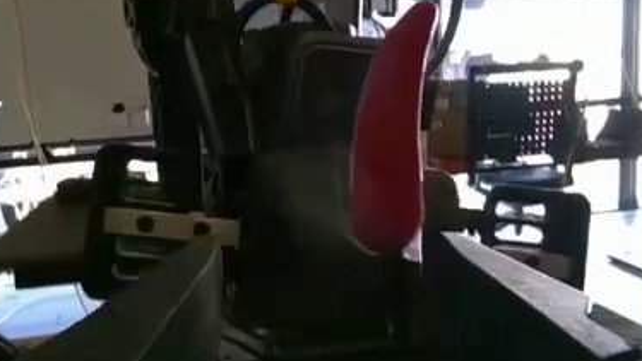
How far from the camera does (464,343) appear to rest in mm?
93

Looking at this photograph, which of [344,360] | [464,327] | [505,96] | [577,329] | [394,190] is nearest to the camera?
[577,329]

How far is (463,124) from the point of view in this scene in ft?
7.782

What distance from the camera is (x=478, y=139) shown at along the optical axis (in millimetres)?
2404

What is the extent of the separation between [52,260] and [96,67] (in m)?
2.803

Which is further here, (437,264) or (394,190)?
(394,190)

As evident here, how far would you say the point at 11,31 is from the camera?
331.0 centimetres

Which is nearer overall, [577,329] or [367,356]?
[577,329]

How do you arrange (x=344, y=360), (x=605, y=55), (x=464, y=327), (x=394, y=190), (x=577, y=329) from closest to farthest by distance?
(x=577, y=329), (x=464, y=327), (x=394, y=190), (x=344, y=360), (x=605, y=55)

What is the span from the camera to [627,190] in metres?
4.098

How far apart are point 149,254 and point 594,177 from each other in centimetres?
435.3

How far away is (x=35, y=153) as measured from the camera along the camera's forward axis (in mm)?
3382

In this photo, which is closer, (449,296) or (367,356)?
(449,296)

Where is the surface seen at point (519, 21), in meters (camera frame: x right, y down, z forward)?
(1.430, -1.154, 4.067)

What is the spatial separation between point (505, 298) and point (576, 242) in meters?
0.150

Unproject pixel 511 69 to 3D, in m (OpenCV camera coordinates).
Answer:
(0.801, -0.473, 2.391)

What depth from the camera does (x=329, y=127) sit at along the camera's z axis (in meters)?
0.224

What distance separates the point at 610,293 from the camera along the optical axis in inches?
114.45

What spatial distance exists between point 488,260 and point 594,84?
4637 mm

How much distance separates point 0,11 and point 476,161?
296.1 centimetres

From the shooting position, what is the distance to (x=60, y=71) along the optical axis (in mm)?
3376

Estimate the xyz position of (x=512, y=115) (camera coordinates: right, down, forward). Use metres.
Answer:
(0.817, -0.281, 2.426)

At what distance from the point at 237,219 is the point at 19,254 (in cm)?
90.8
